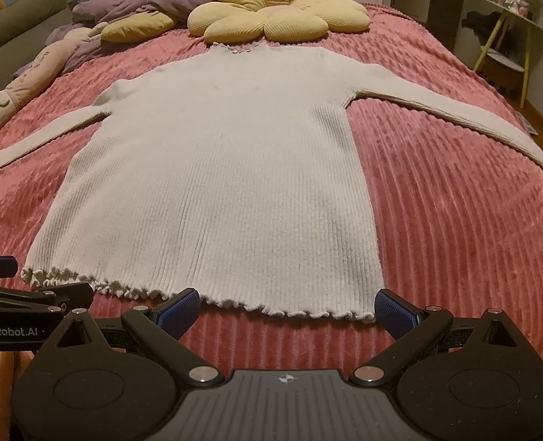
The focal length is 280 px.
**Please report how much more distance separates the camera from the pink ribbed bed @ (471, 234) than from the surface at (441, 315).**
139 mm

**How far does the camera sit from the yellow flower pillow @ (279, 20)?**
540 mm

**What is the depth value of the surface at (506, 271)?**
197 mm

